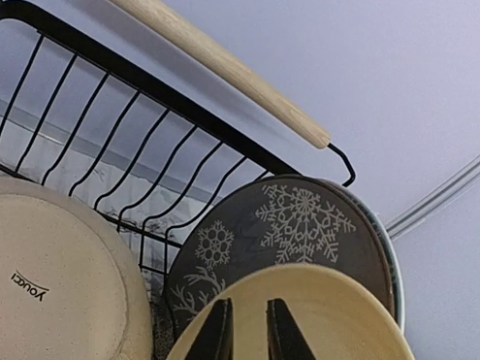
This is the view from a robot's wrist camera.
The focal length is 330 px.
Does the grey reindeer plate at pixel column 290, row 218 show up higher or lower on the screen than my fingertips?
Higher
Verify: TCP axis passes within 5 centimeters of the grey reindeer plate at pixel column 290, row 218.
No
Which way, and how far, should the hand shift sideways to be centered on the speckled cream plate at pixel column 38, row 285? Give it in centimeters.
13.2 centimeters to the left
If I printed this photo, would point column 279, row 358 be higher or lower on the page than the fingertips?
Lower
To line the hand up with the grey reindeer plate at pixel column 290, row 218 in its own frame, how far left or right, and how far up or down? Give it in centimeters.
2.9 centimeters to the right; 5.6 centimeters down
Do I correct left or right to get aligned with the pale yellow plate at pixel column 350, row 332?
Right
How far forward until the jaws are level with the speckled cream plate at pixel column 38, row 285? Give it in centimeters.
4.9 centimeters
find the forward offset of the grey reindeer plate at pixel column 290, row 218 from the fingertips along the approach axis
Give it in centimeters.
12.4 centimeters
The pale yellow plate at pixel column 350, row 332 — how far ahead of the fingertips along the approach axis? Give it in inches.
0.3 inches
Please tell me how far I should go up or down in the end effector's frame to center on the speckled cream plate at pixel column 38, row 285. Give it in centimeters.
6.2 centimeters down
